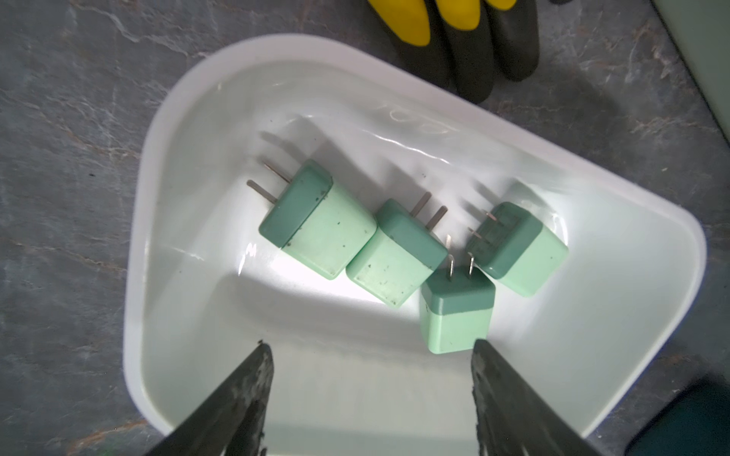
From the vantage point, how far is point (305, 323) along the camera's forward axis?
0.570ft

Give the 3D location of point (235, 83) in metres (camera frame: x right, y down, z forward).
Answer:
(-0.037, -0.037, 0.072)

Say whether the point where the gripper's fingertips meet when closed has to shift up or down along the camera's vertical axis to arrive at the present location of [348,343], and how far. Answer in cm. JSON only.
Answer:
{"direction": "down", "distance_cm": 3.0}

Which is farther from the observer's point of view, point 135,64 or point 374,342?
point 374,342

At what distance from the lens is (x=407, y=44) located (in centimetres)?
11.4

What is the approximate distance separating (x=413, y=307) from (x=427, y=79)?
13.5 cm

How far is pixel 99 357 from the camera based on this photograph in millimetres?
160

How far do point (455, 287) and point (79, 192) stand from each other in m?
0.208

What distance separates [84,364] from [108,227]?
0.306ft

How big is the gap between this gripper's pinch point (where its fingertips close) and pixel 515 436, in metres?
0.048

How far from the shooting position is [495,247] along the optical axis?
149 mm

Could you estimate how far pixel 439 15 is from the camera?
0.369 feet

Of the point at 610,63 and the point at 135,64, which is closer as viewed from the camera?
the point at 135,64

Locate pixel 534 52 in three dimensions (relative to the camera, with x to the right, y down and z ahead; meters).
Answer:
(0.081, -0.077, 0.123)

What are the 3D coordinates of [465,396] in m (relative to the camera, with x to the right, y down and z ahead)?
(0.071, 0.116, 0.183)

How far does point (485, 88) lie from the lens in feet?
0.419

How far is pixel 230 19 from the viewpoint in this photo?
11.7 cm

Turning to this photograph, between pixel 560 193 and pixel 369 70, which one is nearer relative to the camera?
pixel 369 70

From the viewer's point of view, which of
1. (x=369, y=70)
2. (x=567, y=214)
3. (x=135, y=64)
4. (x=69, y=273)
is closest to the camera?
(x=369, y=70)

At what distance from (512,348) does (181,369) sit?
0.721ft

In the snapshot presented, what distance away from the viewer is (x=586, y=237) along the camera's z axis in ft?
0.584

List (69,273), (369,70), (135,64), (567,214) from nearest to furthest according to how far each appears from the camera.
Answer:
(369,70) < (135,64) < (69,273) < (567,214)

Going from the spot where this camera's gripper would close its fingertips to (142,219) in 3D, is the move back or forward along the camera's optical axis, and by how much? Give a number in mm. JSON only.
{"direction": "back", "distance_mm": 20}

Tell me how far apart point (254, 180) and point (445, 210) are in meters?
0.107

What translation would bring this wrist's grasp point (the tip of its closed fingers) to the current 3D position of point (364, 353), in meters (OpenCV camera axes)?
(-0.002, 0.038, 0.088)

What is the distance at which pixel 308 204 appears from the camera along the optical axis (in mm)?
120

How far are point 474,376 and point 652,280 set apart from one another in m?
0.136
